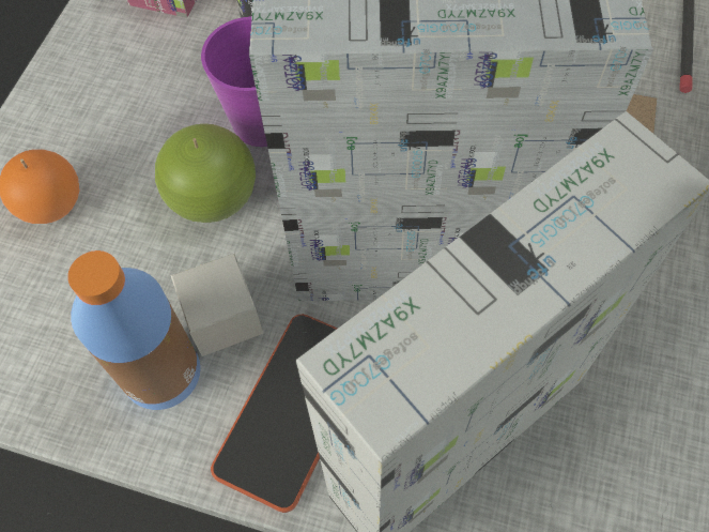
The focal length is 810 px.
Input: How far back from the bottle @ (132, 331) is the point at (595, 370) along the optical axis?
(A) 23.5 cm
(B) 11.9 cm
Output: (B) 11.9 cm
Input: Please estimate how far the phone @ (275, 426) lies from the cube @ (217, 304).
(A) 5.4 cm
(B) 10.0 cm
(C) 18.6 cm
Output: (B) 10.0 cm
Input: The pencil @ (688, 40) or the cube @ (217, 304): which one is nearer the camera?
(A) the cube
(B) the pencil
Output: (A) the cube
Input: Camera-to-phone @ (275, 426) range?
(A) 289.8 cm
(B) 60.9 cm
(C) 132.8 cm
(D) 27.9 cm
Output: (B) 60.9 cm
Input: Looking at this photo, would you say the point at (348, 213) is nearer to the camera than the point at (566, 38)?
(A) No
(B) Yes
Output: (A) No
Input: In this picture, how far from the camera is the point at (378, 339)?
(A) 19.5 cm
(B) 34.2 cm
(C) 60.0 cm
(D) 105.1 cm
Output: (B) 34.2 cm
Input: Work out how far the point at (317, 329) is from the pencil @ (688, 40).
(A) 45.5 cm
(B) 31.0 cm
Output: (A) 45.5 cm
